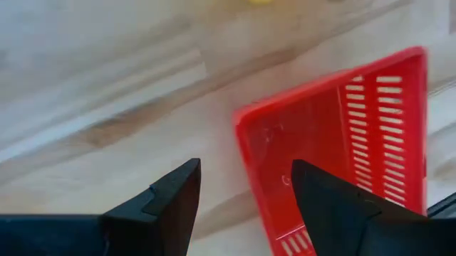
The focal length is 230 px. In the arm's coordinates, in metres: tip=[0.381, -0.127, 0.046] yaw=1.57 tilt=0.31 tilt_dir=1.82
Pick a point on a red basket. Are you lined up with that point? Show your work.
Red basket: pixel (344, 123)
Spot straight below the gripper: (218, 134)
Error right in the picture ≈ 0.104 m
Error up in the picture ≈ 0.003 m
Picture right, in the arm's axes = (cos(yaw), sin(yaw)) = (cos(1.57), sin(1.57)) = (0.001, 1.000)
Picture up, in the arm's axes = (-sin(yaw), cos(yaw)) = (-1.000, 0.001)
Move = error right × picture right + error up × picture up = 0.104 × (0.001, 1.000) + 0.003 × (-1.000, 0.001) = (-0.003, 0.104) m
Target = tip + move = (0.381, -0.127) + (-0.003, 0.104) = (0.378, -0.023) m
Distance to move = √((-0.003)² + 0.104²) = 0.104 m
Lined up (within 0.02 m)? 0.104 ≥ 0.02, so no
